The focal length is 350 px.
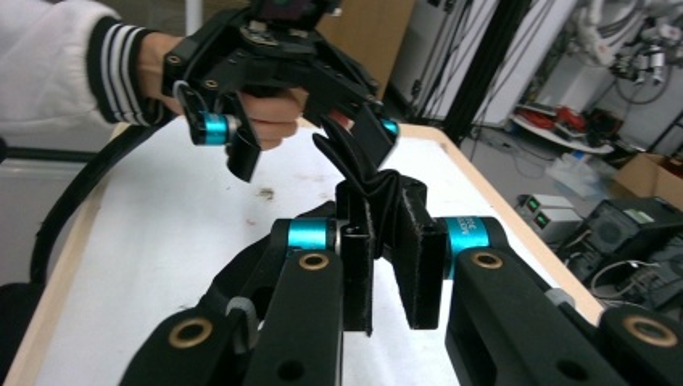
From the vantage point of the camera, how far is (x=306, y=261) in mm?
69

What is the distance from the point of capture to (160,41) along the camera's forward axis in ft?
0.810

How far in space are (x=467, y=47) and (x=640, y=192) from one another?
4.955 ft

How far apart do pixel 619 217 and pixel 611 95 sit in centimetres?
214.2

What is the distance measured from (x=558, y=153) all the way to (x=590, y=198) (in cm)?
56.7

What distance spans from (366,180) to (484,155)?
2.389 m

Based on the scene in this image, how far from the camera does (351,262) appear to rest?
0.083 metres

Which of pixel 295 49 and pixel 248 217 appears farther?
pixel 248 217

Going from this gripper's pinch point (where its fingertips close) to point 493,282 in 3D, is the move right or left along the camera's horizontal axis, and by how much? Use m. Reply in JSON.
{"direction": "right", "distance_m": 0.018}

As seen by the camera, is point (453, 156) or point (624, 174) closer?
point (453, 156)

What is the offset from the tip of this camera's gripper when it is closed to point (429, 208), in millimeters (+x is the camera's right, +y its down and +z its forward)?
(112, 16, 375)

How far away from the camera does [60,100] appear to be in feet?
0.833

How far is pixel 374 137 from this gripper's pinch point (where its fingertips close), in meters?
0.107

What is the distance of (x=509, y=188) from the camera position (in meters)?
2.030

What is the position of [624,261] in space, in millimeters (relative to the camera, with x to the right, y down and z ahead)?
(1100, 271, 1355)

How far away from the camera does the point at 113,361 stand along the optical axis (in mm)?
243

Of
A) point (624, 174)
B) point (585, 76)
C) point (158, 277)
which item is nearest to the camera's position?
point (158, 277)

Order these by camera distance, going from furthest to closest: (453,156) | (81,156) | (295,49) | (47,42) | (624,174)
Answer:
(624,174) > (81,156) > (453,156) > (47,42) > (295,49)

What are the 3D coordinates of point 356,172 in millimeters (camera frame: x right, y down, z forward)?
(5, -6, 110)

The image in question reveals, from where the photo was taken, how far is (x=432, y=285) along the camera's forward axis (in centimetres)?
8.3

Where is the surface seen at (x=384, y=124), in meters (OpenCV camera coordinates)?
(0.025, -0.041, 0.211)

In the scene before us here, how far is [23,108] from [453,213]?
1.524 feet

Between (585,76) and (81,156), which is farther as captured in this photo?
(585,76)

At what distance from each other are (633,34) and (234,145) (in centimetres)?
318.8

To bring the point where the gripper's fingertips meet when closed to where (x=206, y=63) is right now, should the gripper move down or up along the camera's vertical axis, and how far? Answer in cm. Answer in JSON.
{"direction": "up", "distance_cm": 7.6}

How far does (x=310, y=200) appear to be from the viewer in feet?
1.433

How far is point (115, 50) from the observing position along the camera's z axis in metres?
0.244
